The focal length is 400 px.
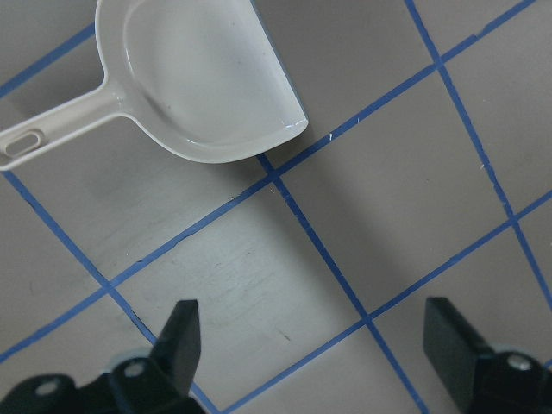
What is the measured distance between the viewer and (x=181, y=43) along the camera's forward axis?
0.431 metres

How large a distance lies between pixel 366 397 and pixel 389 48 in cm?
47.0

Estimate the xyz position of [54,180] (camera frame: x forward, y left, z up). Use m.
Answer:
(0.446, 0.252, 0.028)

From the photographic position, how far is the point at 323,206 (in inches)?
19.72

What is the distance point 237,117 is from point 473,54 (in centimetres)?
29.4

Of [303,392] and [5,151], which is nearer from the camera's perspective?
[5,151]

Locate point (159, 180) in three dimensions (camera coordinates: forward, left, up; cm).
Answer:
(46.3, 14.2, 2.9)

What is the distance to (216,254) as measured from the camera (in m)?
0.494

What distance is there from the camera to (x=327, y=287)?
1.730 ft

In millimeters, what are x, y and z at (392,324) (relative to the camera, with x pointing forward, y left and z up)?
(556, -152, -164)

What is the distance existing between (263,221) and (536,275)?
1.323 ft

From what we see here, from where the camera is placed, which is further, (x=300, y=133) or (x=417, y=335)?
(x=417, y=335)

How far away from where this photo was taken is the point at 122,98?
1.325 feet

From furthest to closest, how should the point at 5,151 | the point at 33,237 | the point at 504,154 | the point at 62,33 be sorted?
the point at 504,154 → the point at 33,237 → the point at 62,33 → the point at 5,151

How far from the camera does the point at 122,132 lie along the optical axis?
1.462ft

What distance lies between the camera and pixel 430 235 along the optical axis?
533 millimetres

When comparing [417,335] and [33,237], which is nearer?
[33,237]

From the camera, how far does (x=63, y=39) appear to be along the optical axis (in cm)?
41.6

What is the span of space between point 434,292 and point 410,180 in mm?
164

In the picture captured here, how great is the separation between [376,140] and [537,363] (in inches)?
16.37

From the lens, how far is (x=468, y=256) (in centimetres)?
54.9

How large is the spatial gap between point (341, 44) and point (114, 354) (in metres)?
0.464

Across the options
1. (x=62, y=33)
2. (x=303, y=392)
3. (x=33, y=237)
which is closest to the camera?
(x=62, y=33)
